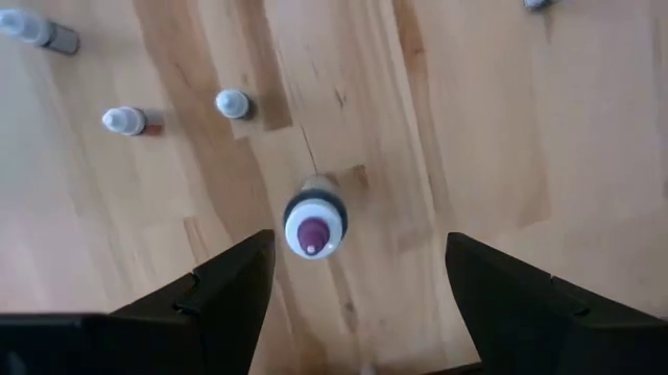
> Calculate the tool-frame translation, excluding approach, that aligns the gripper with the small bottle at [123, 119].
Left: 5.5 in and up: 1.0 in.
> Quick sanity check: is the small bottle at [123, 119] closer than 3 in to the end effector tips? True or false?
False.
